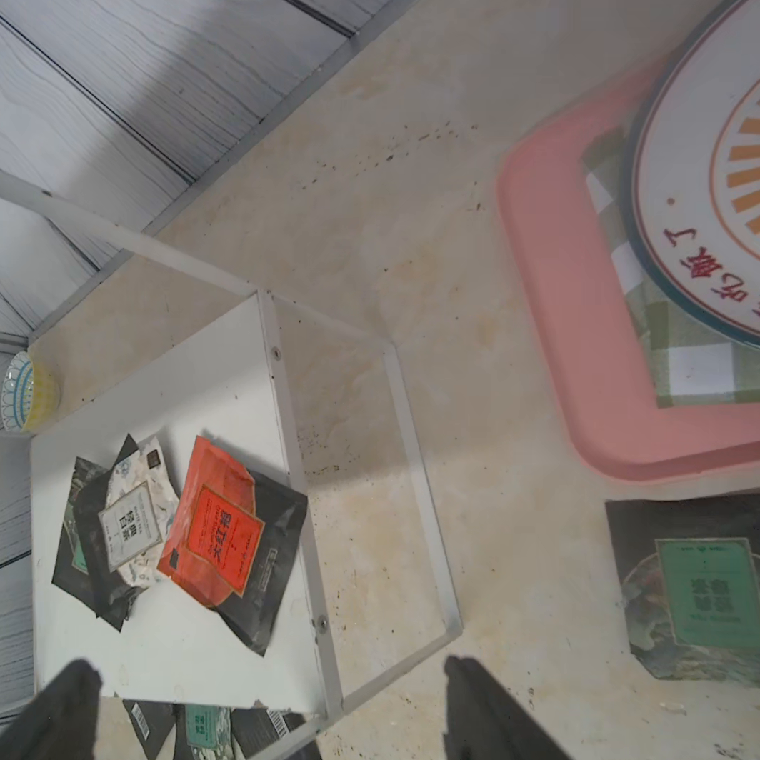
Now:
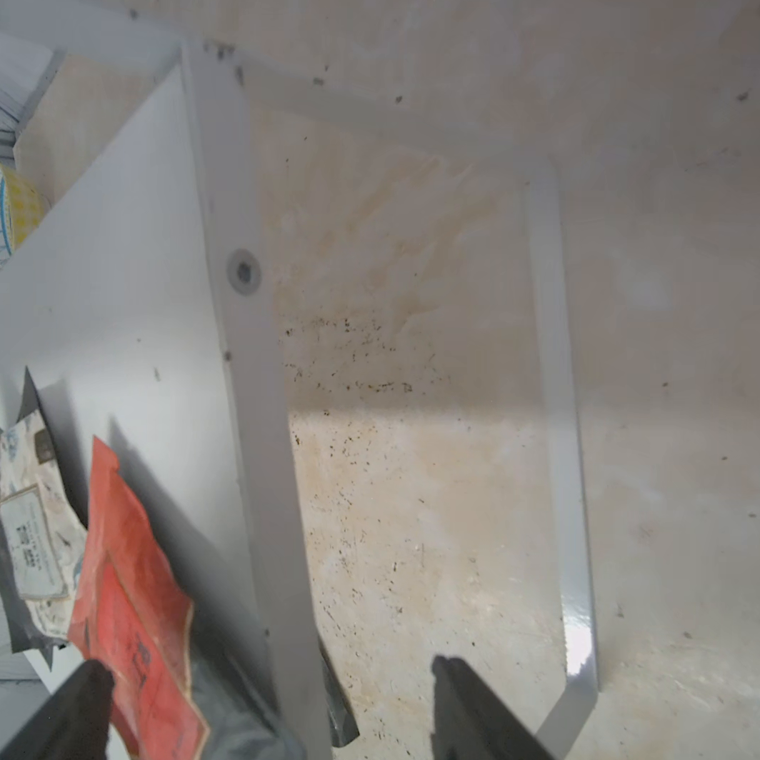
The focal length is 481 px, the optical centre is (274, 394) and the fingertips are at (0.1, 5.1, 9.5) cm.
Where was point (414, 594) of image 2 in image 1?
[352, 610]
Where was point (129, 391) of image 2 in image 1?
[217, 411]
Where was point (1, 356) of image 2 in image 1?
[99, 437]
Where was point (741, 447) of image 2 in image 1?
[490, 460]
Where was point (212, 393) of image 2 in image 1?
[265, 395]
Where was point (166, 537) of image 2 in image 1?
[242, 458]
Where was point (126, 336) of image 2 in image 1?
[218, 388]
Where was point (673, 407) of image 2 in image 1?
[462, 448]
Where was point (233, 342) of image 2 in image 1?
[274, 373]
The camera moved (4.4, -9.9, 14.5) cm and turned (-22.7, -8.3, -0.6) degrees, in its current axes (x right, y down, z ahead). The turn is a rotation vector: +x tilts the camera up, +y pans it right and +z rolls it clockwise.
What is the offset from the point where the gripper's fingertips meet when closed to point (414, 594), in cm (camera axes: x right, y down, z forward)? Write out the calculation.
Same point in image 1: (352, 610)
Lens distortion: small
Corrected for the turn = (352, 610) rotated by (22.7, 8.3, 0.6) degrees = (415, 411)
Parallax in y = 411 - 594 = -183 px
Pixels from centre = 411 - 394 = 17 px
Depth = (focal length * move down - pixels from centre * move ahead) / parallax = (481 * (-9.9) - 17 * 14.5) / (-183) = (-4761.9 - 246.5) / (-183) = -5008.4 / (-183) = 27.4 cm
Right of the camera ≈ 8.0 cm
Down from the camera ≈ 10.6 cm
From the fingertips = (right, down, depth) - fingertips = (8.0, 10.6, 27.4) - (0.1, 5.1, 9.5) = (7.9, 5.5, 17.9) cm
Between the fingers? no
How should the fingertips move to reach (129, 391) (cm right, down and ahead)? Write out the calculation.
Same point in image 1: (217, 411)
Lens distortion: small
Corrected for the turn = (217, 411) rotated by (22.7, 8.3, 0.6) degrees = (287, 212)
Parallax in y = 212 - 391 = -179 px
Pixels from centre = 212 - 394 = -182 px
Depth = (focal length * move down - pixels from centre * move ahead) / parallax = (481 * (-9.9) - (-182) * 14.5) / (-179) = (-4761.9 - (-2639)) / (-179) = -2122.9 / (-179) = 11.9 cm
Right of the camera = (x - centre x) * depth / focal length = (129 - 274) * 11.9 / 481 = -3.6 cm
Down from the camera = (y - centre y) * depth / focal length = (391 - 394) * 11.9 / 481 = -0.1 cm
From the fingertips = (right, down, depth) - fingertips = (-3.6, -0.1, 11.9) - (0.1, 5.1, 9.5) = (-3.7, -5.2, 2.4) cm
Between the fingers? no
